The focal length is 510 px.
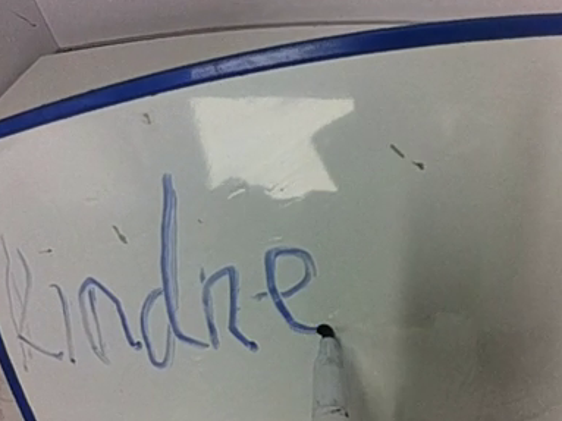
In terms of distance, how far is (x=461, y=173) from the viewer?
124 millimetres

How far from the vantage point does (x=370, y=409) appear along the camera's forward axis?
0.476 feet

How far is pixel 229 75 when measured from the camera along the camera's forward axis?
128mm

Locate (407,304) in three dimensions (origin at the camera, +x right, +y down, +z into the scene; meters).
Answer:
(0.035, 0.026, 0.135)

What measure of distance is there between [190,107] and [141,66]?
51.6cm

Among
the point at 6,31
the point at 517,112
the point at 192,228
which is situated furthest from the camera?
the point at 6,31

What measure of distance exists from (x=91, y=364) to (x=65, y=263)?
0.037 metres

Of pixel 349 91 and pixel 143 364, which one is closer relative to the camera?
pixel 349 91

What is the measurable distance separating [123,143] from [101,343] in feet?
0.220

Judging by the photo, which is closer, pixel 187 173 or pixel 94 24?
pixel 187 173

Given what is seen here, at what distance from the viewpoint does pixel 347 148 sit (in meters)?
0.128

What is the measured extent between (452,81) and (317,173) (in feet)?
0.138

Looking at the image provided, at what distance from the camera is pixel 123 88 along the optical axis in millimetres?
134

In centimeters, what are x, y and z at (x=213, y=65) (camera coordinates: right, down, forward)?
(-1.8, -3.8, 12.9)

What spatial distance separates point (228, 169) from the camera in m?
0.134

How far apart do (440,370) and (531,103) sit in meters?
0.080

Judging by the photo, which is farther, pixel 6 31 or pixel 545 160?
pixel 6 31

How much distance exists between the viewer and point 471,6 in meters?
0.515

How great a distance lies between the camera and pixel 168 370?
0.154m

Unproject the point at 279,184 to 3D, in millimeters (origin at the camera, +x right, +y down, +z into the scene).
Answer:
(0, -7, 133)

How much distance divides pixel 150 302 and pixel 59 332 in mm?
40

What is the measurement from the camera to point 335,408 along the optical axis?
11.5cm

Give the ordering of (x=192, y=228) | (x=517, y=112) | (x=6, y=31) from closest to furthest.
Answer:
1. (x=517, y=112)
2. (x=192, y=228)
3. (x=6, y=31)
